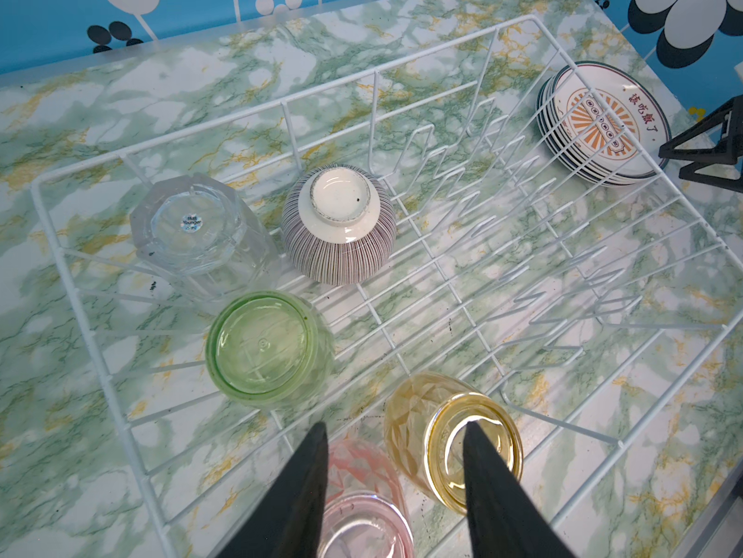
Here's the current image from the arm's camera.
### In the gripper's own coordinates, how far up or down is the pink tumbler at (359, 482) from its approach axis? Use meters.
The gripper's vertical error to the pink tumbler at (359, 482), expressed in its own frame, is 0.111 m down.

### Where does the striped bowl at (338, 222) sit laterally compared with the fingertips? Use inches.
I'd say 1.6 in left.

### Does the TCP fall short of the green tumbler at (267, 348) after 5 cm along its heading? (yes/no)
yes

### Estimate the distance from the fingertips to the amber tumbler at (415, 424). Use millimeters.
approx 126 mm

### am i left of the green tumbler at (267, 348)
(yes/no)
no

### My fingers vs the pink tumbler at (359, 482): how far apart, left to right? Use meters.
0.020 m left or so.

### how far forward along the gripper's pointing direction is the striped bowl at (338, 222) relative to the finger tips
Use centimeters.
17.5 cm ahead.

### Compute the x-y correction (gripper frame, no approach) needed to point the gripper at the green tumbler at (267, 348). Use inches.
Move the gripper 2.9 in left and 1.6 in down.

